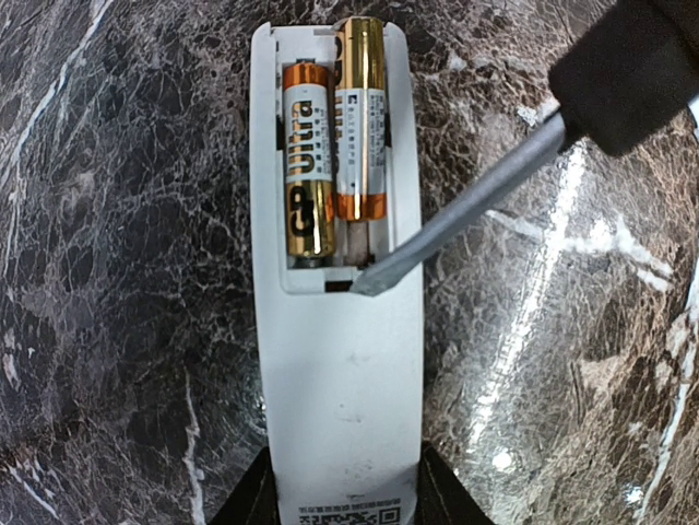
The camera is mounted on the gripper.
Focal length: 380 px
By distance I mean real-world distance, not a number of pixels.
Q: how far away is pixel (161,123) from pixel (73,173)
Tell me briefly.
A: 4.0 centimetres
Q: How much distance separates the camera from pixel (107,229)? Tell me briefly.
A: Maybe 10.4 centimetres.
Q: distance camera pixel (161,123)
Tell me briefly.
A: Roughly 10.1 centimetres from the viewpoint.
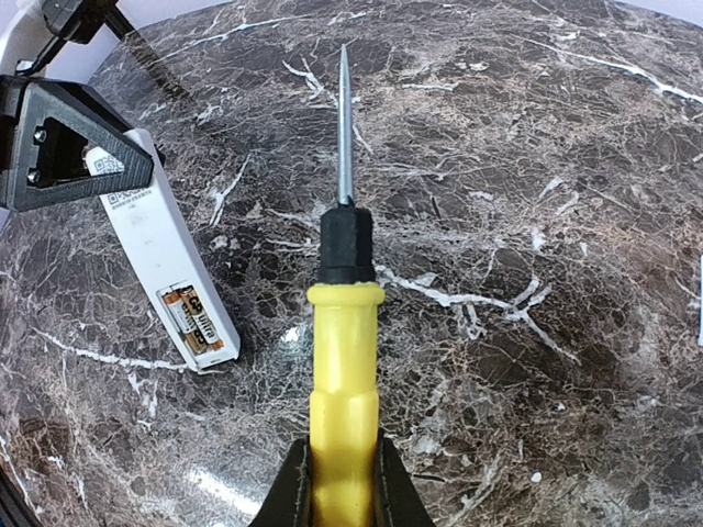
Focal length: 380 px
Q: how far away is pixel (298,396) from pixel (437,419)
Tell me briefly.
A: 8.3 centimetres
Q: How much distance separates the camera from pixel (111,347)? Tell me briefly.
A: Maybe 27.3 centimetres.
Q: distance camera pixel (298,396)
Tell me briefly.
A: Roughly 21.6 centimetres from the viewpoint.
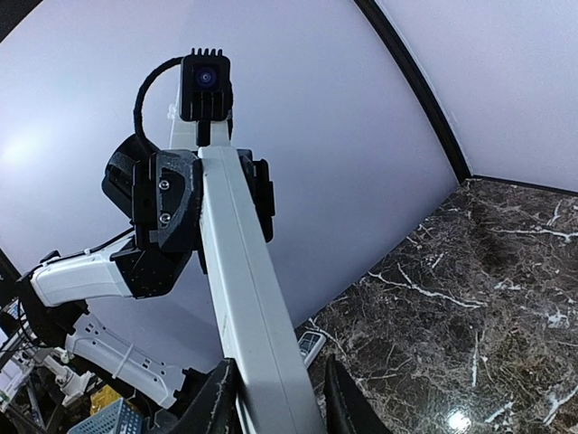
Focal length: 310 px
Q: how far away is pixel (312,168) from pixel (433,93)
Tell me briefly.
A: 35.5 centimetres
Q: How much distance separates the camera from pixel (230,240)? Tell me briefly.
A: Maybe 11.2 centimetres.
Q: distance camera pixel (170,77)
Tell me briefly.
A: Roughly 52.9 centimetres from the viewpoint.
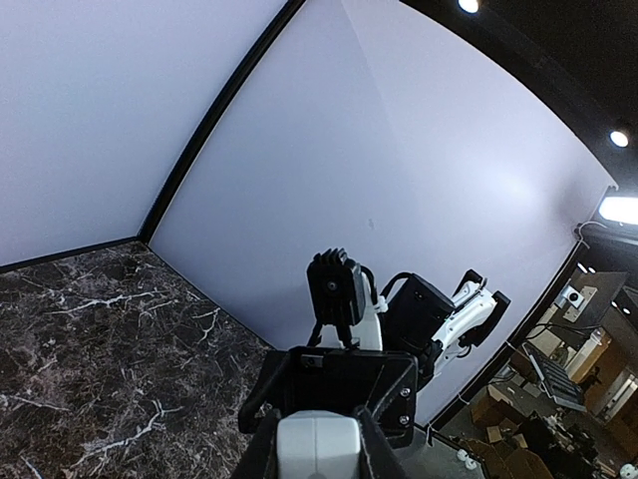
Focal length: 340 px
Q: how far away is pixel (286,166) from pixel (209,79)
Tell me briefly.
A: 29.5 centimetres
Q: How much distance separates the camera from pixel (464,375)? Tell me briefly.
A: Maybe 83.2 centimetres.
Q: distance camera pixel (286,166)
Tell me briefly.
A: Roughly 85.0 centimetres from the viewpoint.
